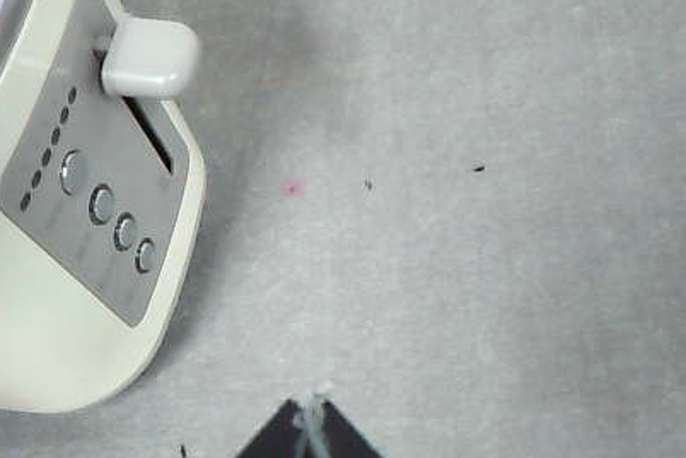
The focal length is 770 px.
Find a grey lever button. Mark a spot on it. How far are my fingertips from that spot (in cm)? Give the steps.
Where the fingertips would meet: pixel (320, 414), depth ≈ 13.4 cm
Grey lever button: pixel (151, 58), depth ≈ 24.5 cm
Forward = object depth - fingertip depth = 24.5 - 13.4 = 11.1 cm
Right of the fingertips ≈ -5.4 cm
Down from the fingertips ≈ -9.2 cm
Straight-line distance = √(forward² + right² + down²) = √(11.1² + (-5.4)² + (-9.2)²) = 15.4 cm
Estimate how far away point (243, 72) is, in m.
0.404
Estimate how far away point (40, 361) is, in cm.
26.5
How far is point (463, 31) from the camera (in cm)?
39.3
